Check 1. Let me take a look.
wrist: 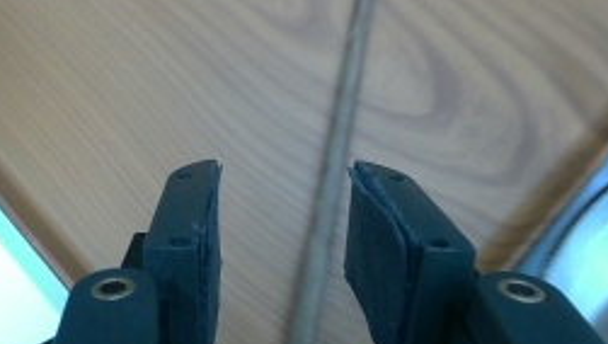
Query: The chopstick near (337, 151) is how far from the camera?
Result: 174 millimetres
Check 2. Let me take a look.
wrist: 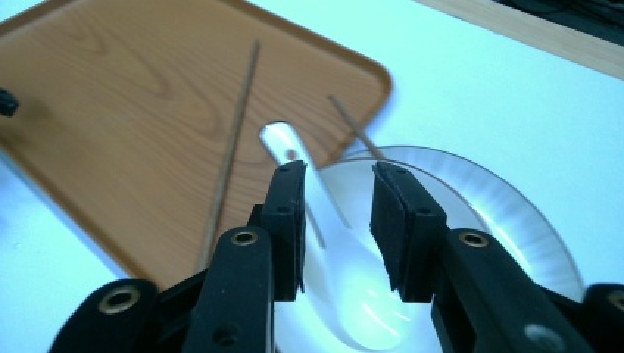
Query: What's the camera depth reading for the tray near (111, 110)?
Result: 285 millimetres
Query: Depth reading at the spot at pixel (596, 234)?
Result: 228 millimetres
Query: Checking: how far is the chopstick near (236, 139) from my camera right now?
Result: 268 millimetres
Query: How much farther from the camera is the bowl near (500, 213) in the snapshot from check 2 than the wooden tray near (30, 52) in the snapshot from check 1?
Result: 37 millimetres
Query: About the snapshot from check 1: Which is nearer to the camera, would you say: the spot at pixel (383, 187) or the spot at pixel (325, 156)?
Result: the spot at pixel (383, 187)
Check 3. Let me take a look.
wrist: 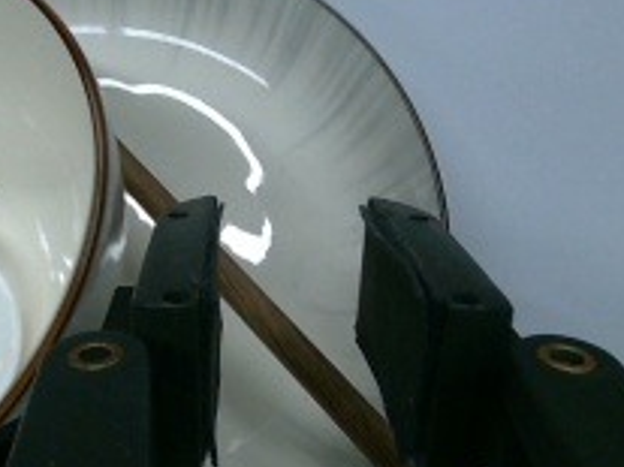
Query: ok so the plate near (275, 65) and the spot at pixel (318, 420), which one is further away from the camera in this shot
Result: the plate near (275, 65)
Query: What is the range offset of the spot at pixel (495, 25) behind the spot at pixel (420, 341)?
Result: 129 millimetres
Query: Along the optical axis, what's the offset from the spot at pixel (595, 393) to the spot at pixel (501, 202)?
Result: 118 millimetres
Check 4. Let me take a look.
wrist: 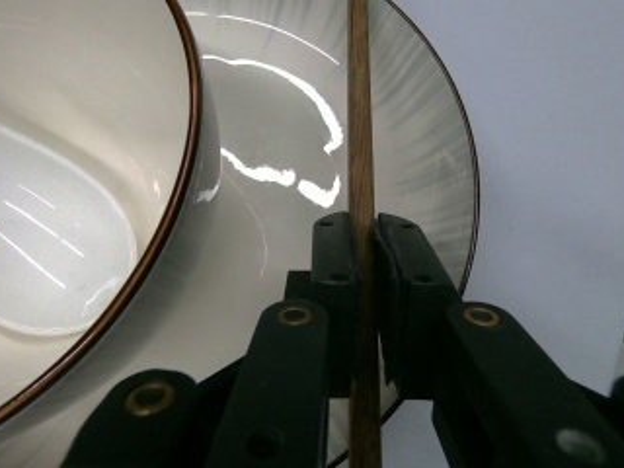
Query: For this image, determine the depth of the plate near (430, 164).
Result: 128 millimetres
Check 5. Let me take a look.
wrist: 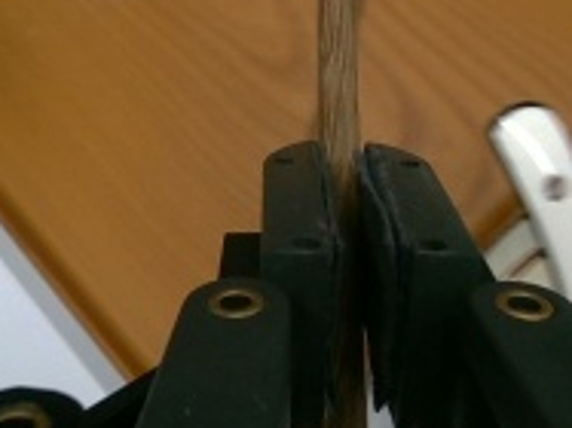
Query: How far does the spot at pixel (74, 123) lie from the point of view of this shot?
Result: 246 millimetres
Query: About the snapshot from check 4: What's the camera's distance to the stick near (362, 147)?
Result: 112 millimetres
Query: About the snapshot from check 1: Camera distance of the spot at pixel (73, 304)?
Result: 63 millimetres
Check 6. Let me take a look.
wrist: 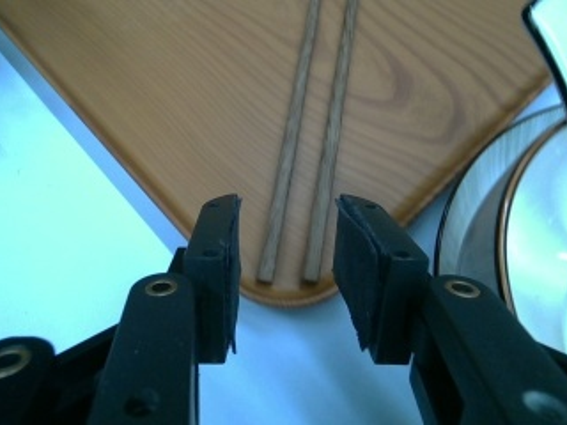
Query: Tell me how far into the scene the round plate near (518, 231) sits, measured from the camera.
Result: 103 millimetres
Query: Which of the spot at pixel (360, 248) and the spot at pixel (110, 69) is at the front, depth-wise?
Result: the spot at pixel (360, 248)
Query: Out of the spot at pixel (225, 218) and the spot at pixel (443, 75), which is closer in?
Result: the spot at pixel (225, 218)
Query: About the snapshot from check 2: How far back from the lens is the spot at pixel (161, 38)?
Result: 333 millimetres
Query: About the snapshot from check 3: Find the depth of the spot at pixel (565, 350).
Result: 75 millimetres
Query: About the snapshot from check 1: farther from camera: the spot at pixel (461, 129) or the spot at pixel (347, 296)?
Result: the spot at pixel (461, 129)
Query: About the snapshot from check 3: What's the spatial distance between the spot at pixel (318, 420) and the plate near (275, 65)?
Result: 92 millimetres
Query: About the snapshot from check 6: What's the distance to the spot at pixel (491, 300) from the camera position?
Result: 69 millimetres
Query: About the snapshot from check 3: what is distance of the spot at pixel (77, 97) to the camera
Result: 113 millimetres
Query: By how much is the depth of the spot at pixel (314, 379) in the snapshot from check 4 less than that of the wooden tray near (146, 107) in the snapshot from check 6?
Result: 134 millimetres
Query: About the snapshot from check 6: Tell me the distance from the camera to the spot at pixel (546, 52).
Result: 103 millimetres
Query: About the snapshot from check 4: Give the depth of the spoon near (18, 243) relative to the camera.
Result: 108 millimetres
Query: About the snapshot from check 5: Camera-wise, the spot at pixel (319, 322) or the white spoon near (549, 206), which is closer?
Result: the spot at pixel (319, 322)
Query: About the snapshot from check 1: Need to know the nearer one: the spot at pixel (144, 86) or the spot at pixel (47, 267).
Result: the spot at pixel (47, 267)
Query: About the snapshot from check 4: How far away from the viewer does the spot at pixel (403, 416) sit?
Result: 126 millimetres
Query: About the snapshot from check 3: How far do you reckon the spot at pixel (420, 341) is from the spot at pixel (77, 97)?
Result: 74 millimetres
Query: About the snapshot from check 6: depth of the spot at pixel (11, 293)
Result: 155 millimetres
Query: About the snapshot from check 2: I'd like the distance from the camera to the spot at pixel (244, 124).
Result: 276 millimetres
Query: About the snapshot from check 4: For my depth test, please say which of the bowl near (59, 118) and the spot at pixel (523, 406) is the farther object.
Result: the bowl near (59, 118)
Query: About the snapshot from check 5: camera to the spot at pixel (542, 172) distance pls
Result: 148 millimetres
